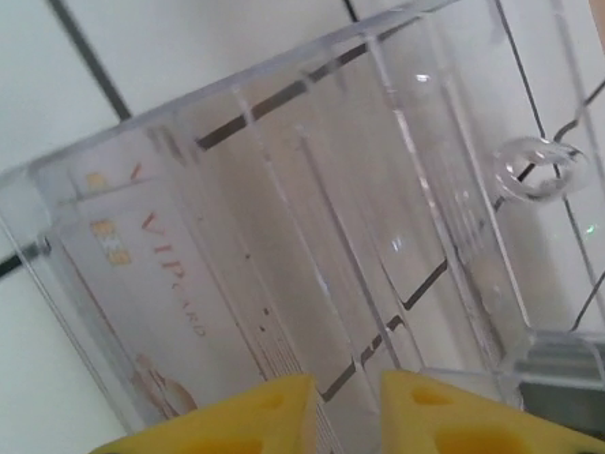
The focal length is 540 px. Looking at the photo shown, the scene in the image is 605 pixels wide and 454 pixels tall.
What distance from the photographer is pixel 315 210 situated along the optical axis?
0.635 ft

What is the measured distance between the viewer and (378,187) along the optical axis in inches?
8.33

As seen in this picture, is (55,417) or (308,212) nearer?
(55,417)

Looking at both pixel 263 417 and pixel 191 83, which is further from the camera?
pixel 191 83

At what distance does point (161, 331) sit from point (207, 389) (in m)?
0.018

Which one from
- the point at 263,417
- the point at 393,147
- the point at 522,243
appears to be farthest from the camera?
the point at 522,243

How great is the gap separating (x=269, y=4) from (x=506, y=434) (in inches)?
6.18

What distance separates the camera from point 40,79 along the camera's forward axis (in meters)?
0.141

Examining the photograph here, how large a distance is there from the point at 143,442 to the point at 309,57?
0.498 ft

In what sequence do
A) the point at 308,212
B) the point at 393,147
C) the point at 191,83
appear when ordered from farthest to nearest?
the point at 393,147 > the point at 308,212 > the point at 191,83

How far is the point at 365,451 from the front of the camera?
20.7 centimetres

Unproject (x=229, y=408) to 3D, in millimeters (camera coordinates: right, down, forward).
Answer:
(-10, 26, 79)

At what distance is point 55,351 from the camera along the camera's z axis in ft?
0.474

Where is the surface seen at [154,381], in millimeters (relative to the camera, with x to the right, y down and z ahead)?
(-40, 41, 150)

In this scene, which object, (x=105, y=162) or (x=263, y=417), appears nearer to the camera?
(x=263, y=417)

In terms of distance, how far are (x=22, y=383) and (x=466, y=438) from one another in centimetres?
11.5

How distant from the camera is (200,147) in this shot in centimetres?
16.7

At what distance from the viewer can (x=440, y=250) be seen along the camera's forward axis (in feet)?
0.768

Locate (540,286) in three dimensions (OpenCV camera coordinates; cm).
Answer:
(12.8, 3.2, 28.3)

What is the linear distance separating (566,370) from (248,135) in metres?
0.117

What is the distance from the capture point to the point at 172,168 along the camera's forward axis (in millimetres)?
109

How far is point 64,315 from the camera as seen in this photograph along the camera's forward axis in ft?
0.477
